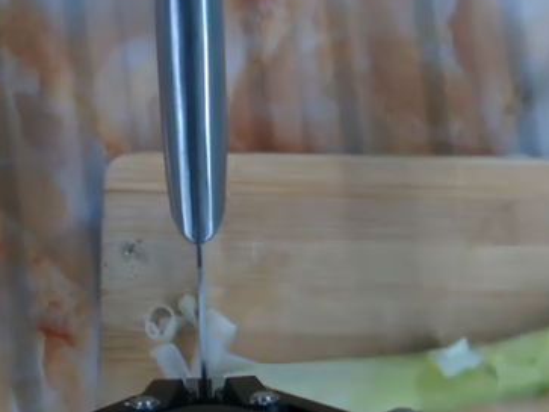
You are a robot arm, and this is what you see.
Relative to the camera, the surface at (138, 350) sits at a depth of 0.290 meters.
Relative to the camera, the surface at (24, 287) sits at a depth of 0.305 meters.
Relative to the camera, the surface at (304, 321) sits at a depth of 0.300 meters.
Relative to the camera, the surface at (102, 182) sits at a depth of 0.310 meters.
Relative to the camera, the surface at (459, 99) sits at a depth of 0.327 meters.
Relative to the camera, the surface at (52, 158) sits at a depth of 0.308 meters.
